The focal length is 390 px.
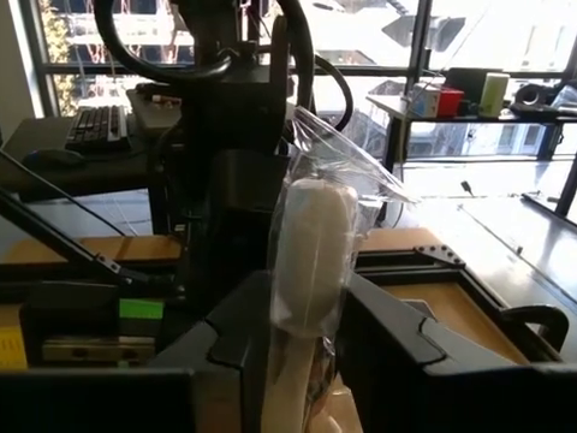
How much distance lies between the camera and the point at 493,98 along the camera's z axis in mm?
2139

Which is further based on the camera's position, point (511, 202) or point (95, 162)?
point (511, 202)

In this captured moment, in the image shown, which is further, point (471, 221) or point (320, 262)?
point (471, 221)

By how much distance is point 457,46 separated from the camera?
3288 mm

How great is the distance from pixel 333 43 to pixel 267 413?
11.310 feet

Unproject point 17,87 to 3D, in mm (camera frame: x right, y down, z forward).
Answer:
(-1989, -947, 2714)

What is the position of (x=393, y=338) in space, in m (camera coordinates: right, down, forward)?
(0.018, 0.021, 0.068)

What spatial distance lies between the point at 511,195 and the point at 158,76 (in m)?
3.55

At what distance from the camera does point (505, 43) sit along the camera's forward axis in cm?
333.9

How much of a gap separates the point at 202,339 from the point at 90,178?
2.706ft

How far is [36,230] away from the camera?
0.47 meters

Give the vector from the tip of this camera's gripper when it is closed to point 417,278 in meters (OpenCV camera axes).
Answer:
(0.190, 0.076, 0.491)

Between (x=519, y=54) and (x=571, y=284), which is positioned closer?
(x=571, y=284)

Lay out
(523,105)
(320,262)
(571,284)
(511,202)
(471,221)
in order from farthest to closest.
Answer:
(511,202)
(471,221)
(523,105)
(571,284)
(320,262)

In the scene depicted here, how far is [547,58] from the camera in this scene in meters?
3.45

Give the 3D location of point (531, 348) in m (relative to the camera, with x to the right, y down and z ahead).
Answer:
(0.291, 0.158, 0.476)

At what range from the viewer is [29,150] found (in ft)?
2.84

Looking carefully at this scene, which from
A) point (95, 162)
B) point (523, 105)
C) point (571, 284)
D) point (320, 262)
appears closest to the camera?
point (320, 262)

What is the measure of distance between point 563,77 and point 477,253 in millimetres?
2260

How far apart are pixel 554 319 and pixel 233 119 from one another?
49.3cm

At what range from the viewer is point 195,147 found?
222 mm

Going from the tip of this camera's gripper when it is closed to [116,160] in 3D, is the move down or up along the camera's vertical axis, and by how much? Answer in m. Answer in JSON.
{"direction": "up", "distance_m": 0.144}

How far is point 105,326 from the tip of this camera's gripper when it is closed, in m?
0.11

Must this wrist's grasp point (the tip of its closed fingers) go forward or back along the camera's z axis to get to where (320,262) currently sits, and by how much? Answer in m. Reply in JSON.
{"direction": "back", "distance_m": 0.023}

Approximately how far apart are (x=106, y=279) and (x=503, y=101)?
228.1 cm

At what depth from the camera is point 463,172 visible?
3.53 metres

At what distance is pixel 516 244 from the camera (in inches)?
98.88
